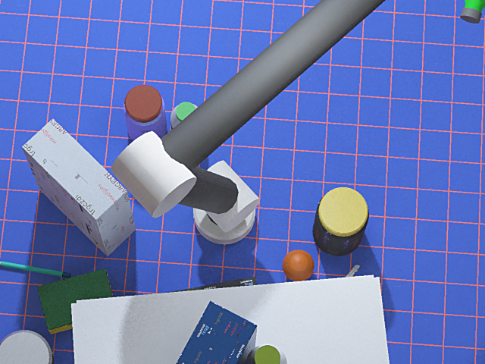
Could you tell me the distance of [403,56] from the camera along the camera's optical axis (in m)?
2.413

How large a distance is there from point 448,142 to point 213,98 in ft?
1.987

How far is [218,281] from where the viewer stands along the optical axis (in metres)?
2.307

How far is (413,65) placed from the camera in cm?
240.9

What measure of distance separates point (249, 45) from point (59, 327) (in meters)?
0.538

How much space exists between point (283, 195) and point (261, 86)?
476 millimetres

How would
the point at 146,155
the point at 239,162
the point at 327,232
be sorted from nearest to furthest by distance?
the point at 146,155 → the point at 327,232 → the point at 239,162

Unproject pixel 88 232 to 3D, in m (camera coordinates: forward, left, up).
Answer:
(2.275, 0.229, -0.075)

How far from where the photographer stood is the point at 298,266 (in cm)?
226.7

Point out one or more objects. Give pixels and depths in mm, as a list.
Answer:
- ball (298, 265): 2267 mm

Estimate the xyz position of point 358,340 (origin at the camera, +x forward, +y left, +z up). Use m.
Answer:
(1.935, -0.146, -0.201)

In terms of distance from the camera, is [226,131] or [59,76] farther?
[59,76]

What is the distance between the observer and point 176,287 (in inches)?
90.69

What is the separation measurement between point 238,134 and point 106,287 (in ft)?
1.052

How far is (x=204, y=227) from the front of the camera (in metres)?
2.294

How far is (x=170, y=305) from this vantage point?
1945 mm

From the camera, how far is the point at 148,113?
225.1cm

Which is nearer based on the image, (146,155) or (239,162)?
(146,155)
